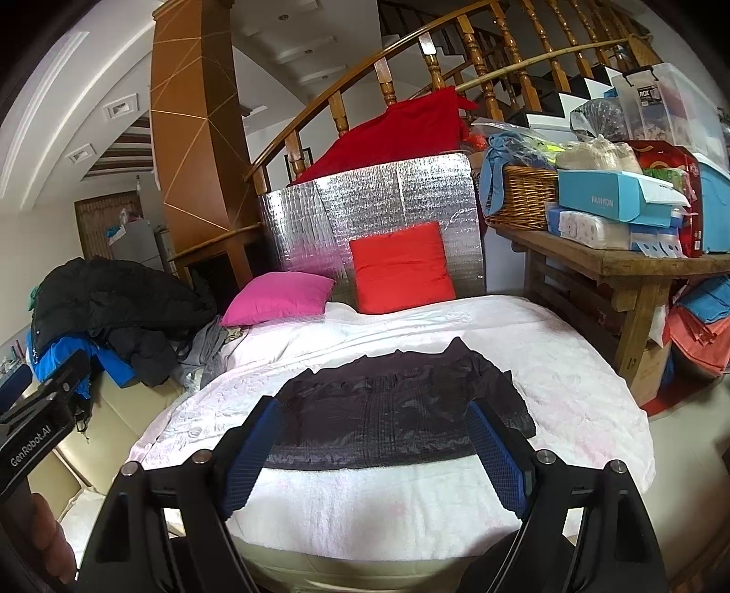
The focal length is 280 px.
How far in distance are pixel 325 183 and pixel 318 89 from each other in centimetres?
360.6

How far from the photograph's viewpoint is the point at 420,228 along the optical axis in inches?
46.91

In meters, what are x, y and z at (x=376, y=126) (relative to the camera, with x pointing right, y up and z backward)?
(0.032, 0.866, -1.035)

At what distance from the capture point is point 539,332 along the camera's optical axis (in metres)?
0.70

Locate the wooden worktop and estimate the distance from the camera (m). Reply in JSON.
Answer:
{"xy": [606, 261], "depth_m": 0.422}

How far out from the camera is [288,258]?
4.363 feet

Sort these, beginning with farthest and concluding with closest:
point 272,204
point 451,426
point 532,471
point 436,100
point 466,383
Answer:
point 272,204 > point 436,100 > point 466,383 > point 451,426 > point 532,471

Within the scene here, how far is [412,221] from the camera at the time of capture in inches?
47.36

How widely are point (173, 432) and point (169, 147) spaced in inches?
49.32

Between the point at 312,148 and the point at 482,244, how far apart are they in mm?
3927

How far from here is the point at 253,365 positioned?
0.90 meters

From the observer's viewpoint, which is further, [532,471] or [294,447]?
[294,447]

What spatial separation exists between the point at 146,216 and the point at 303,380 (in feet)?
16.80

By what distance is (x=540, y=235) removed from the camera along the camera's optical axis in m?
0.71

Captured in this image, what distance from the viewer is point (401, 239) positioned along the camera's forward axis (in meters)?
1.19

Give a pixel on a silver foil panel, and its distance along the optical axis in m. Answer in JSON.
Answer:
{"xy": [365, 214], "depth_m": 1.213}

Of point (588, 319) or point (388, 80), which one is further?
point (388, 80)

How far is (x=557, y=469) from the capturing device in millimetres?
65

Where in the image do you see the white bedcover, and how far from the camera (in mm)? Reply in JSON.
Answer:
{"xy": [570, 379], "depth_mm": 501}

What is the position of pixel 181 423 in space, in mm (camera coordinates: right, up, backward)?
(-554, -304, -655)

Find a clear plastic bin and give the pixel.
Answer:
(670, 100)

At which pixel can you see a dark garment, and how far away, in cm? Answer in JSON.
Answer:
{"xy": [391, 410], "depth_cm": 50.0}
